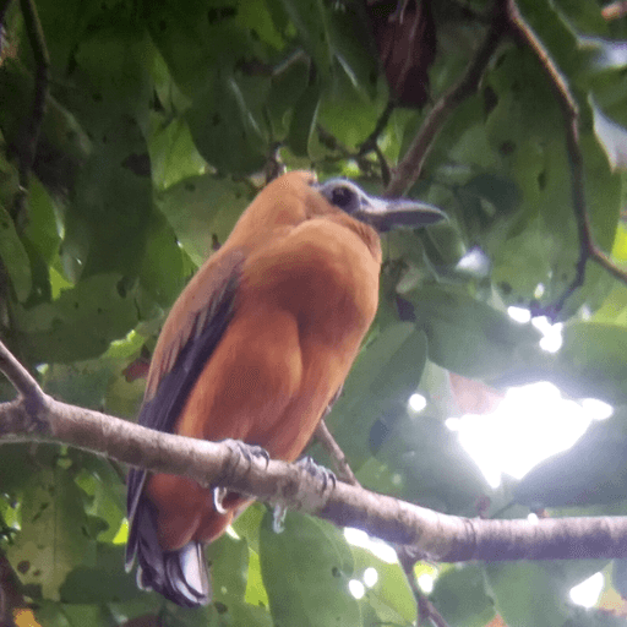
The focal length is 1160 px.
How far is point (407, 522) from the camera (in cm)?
56.1
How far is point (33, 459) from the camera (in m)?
0.598
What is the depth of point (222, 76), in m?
0.583
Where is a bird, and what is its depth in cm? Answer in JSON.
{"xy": [255, 358], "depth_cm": 61.4}
